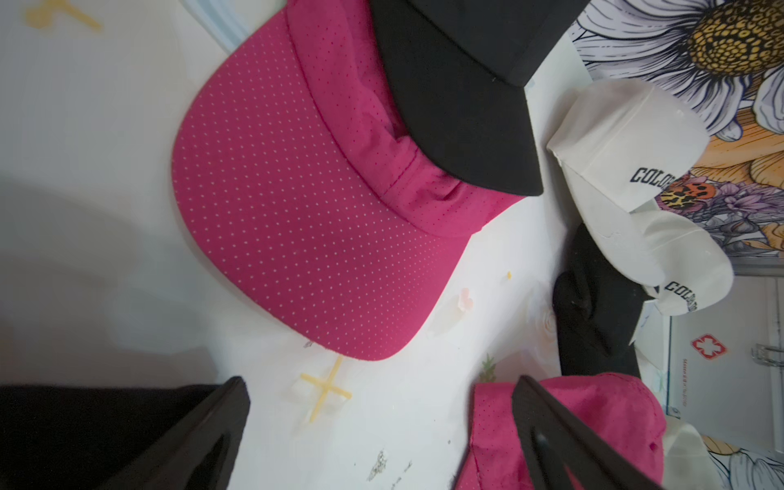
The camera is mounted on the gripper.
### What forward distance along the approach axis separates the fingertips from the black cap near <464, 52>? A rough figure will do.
Approx. 15 cm.

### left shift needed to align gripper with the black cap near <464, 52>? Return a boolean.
False

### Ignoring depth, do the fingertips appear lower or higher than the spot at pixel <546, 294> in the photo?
Lower.

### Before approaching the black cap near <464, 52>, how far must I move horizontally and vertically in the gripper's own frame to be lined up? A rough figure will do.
Right by 5 cm, up by 11 cm.

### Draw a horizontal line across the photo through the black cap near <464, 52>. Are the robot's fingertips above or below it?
Below.

